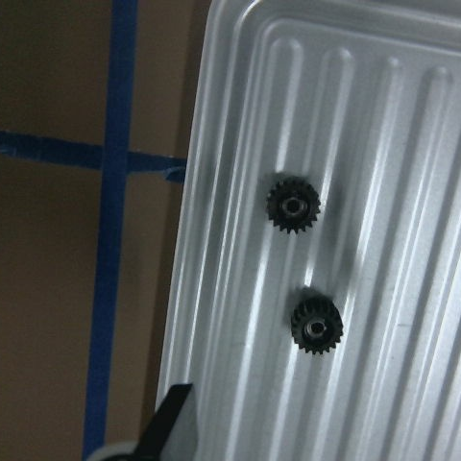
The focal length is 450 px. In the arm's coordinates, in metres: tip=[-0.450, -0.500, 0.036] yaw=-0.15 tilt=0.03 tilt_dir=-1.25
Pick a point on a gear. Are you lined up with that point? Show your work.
Gear: at (316, 317)
Spot straight below the gripper: (321, 348)
Offset right in the image ~ -0.003 m
Offset up in the image ~ 0.019 m
Image right, in the arm's axes = (cos(yaw), sin(yaw)) = (cos(-0.15), sin(-0.15)) = (0.989, -0.149)
Image up, in the arm's axes = (-sin(yaw), cos(yaw)) = (0.149, 0.989)
Move = offset right * image right + offset up * image up = -0.003 * (0.989, -0.149) + 0.019 * (0.149, 0.989) = (0.000, 0.019) m
New position = tip + move = (-0.450, -0.500) + (0.000, 0.019) = (-0.450, -0.481) m
Distance to move = sqrt(0.000**2 + 0.019**2) = 0.019 m
Lined up (within 0.02 m)? 0.019 < 0.02, so yes
